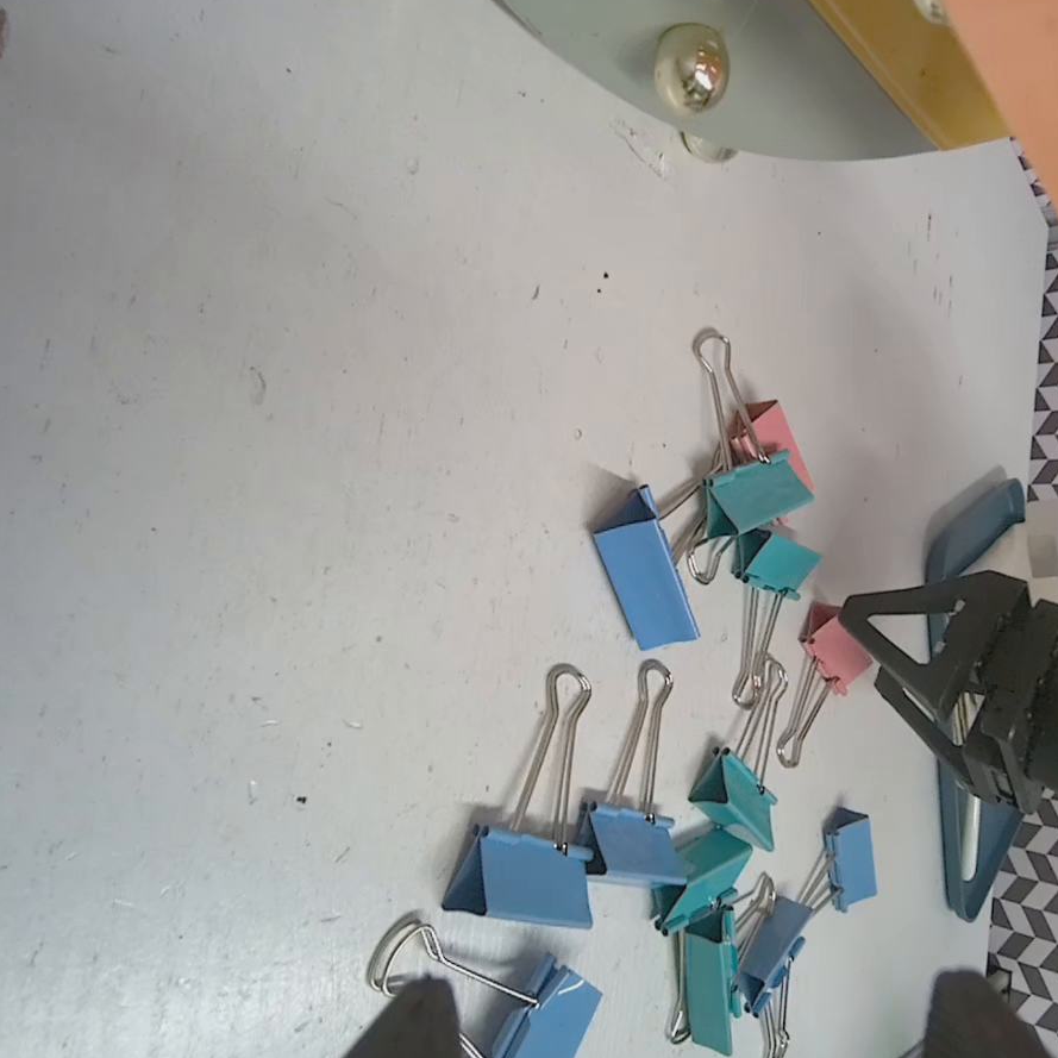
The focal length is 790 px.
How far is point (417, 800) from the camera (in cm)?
24.2
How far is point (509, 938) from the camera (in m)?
0.273
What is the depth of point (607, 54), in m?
0.238
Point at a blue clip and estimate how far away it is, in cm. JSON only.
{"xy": [631, 540], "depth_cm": 29.6}
